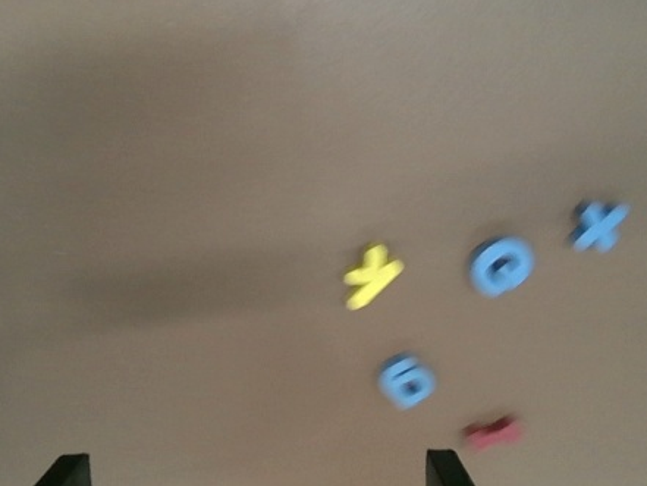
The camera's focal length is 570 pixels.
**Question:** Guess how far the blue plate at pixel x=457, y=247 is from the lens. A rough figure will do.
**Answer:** blue plate not visible

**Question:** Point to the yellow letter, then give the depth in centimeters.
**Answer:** x=371, y=276, 31 centimetres

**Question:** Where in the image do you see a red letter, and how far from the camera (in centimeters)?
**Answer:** x=493, y=430, 36 centimetres

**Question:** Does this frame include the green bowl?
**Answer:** no

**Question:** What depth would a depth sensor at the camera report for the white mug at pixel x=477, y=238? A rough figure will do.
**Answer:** not in frame

